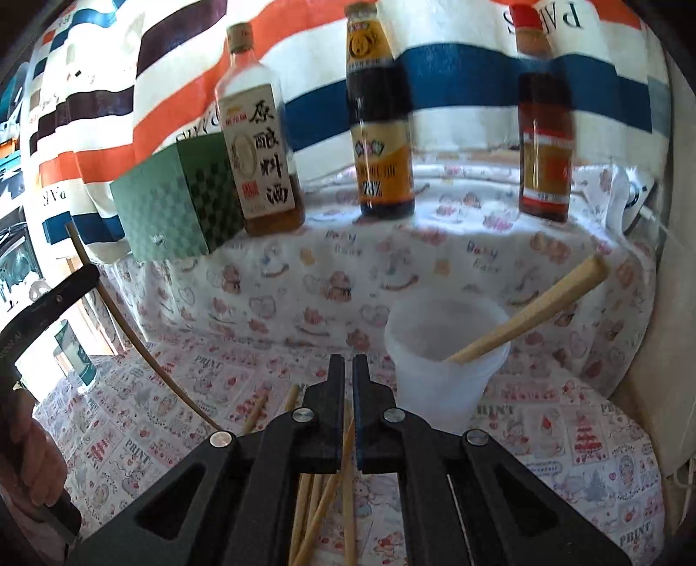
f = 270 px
[INFO] measured depth of the spot at pixel column 152, row 284 (centimeters): 35
[INFO] camera-nearest of the spot at pixel column 521, row 356 and the spot at pixel column 283, row 349: spot at pixel column 521, row 356
[INFO] d(the spot at pixel column 162, row 255, the spot at pixel column 203, row 141) (centimeters): 16
[INFO] estimated 3D distance, the spot at pixel column 521, row 356 to the spot at pixel column 547, row 210 (centimeters): 17
[INFO] the spot at pixel column 203, row 141 camera range (centimeters): 23
